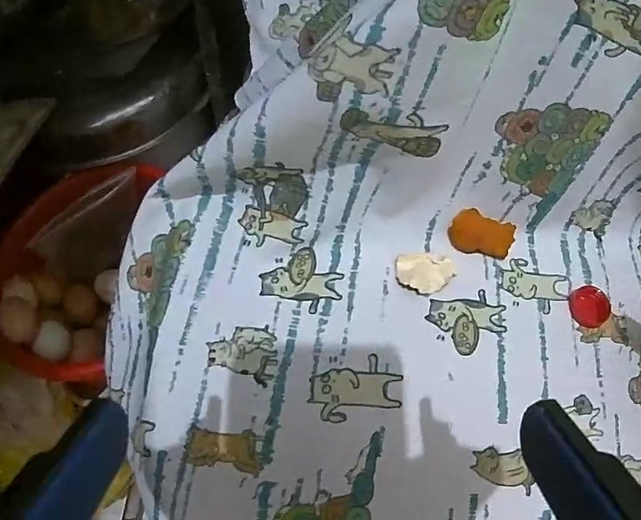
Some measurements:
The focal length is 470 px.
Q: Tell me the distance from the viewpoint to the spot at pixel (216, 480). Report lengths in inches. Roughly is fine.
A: Roughly 9 in from the viewpoint.
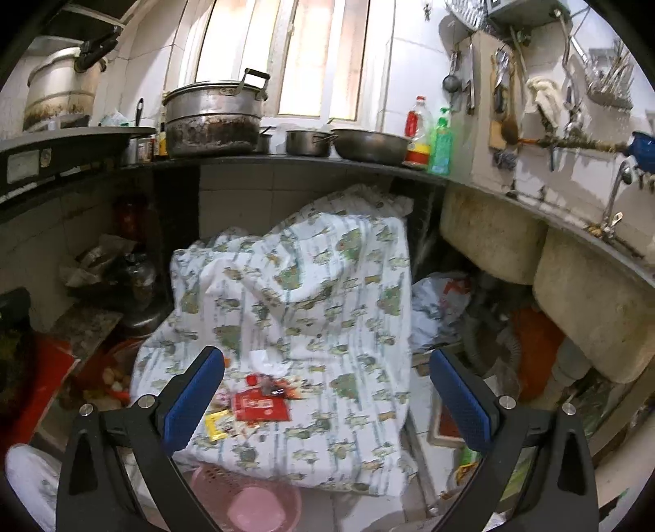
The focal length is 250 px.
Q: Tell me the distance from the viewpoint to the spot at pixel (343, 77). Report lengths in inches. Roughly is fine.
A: Roughly 32 in from the viewpoint.
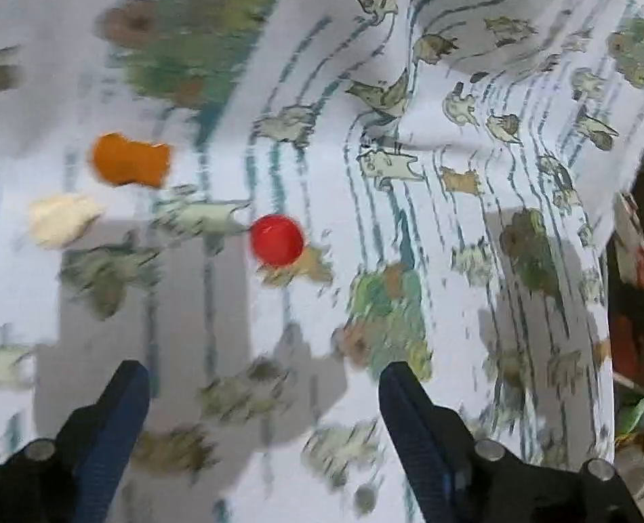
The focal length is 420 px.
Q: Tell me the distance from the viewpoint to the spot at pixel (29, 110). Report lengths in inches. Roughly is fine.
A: Roughly 6 in from the viewpoint.
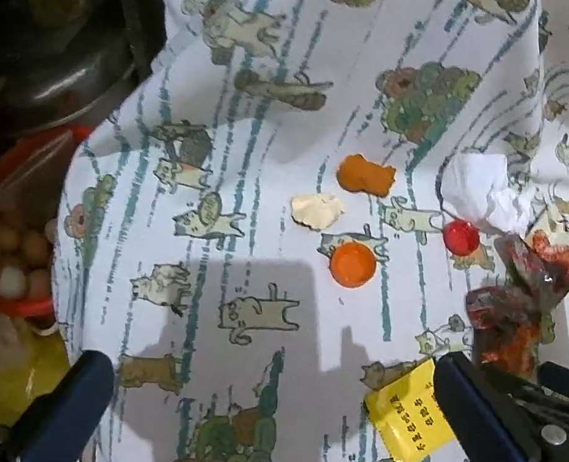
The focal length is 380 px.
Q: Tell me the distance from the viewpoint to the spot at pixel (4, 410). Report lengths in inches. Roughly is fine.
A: Roughly 11 in from the viewpoint.
